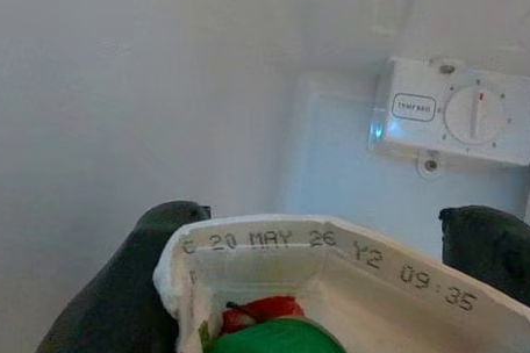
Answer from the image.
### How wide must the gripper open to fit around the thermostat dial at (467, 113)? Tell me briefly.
About 32 mm.

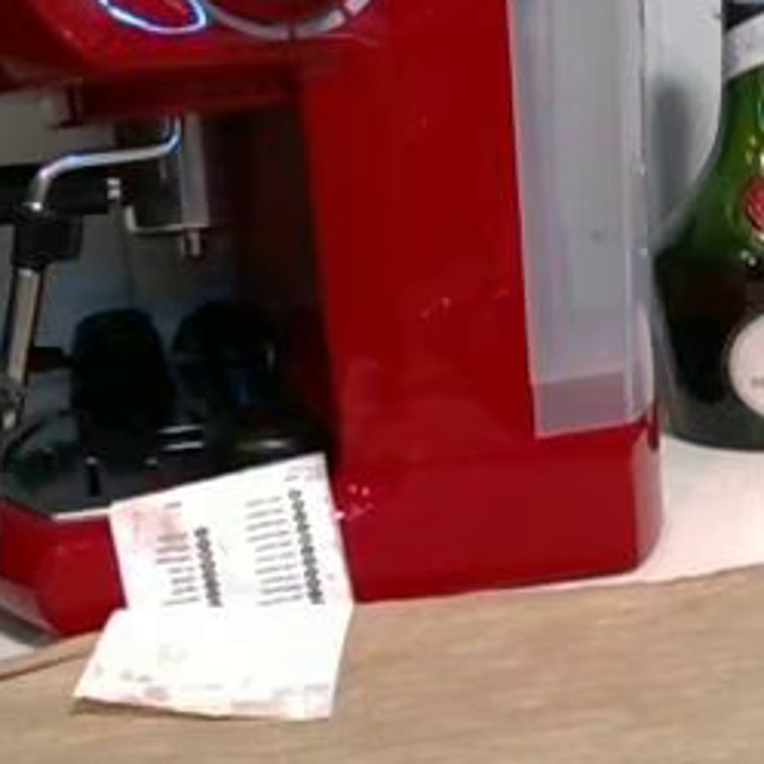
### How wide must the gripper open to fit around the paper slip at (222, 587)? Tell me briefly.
About 75 mm.

